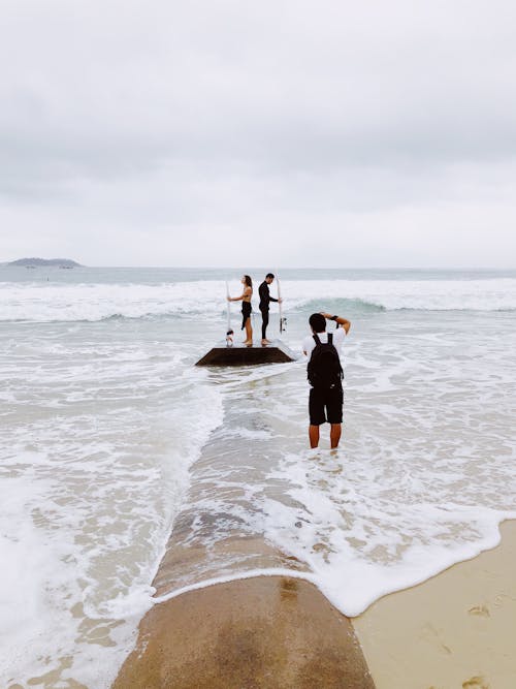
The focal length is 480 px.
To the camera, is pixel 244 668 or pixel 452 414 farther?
pixel 452 414

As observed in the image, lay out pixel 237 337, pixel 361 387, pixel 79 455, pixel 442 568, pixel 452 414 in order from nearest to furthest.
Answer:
pixel 442 568
pixel 79 455
pixel 452 414
pixel 361 387
pixel 237 337

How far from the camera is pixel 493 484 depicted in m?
4.70

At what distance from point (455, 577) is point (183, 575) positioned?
1.81 meters

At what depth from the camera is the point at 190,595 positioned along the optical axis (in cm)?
285

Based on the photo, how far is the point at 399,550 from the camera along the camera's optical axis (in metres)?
3.56

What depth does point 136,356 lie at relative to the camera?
42.1 feet

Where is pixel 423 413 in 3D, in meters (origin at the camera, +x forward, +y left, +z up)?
(7.25, -2.52, -1.05)

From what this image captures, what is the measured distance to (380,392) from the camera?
8641 mm

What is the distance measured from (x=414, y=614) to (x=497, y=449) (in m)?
3.46

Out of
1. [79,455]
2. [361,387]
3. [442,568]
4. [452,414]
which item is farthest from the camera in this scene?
[361,387]

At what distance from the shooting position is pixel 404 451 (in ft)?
18.6

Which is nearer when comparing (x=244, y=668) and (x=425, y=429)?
(x=244, y=668)

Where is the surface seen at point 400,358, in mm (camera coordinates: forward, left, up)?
(12219, -3665, -370)

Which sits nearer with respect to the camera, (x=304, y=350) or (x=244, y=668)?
(x=244, y=668)

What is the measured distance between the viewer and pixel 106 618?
9.40 ft

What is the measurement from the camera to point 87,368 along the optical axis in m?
11.1

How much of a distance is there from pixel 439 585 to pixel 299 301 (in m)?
31.1

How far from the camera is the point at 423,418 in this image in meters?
6.98

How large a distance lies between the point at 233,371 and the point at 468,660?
27.7 ft

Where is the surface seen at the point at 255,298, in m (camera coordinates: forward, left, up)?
(35.72, 0.19, 3.48)

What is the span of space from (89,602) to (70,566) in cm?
47

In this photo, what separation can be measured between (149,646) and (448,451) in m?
4.24
